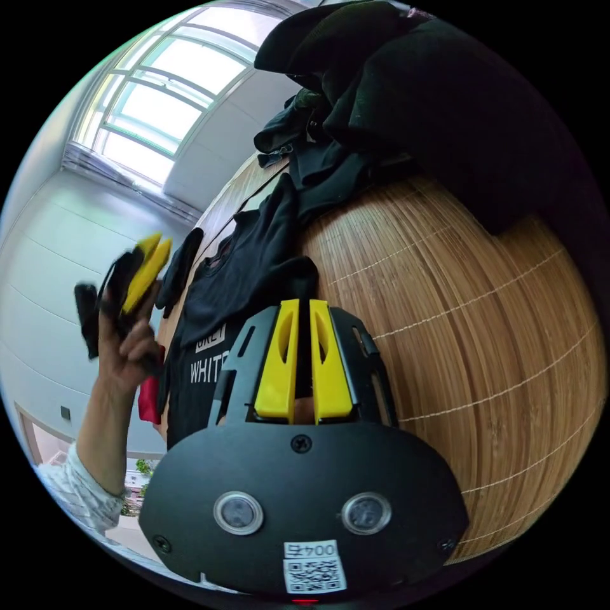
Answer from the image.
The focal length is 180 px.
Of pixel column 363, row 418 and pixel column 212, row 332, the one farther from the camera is pixel column 212, row 332.
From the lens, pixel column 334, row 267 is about 0.208m away.
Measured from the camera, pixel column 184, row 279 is 0.784m away.
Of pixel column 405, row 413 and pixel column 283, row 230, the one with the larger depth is pixel column 283, row 230.
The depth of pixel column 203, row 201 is 1.928m.
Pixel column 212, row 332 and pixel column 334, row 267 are 0.286m apart.
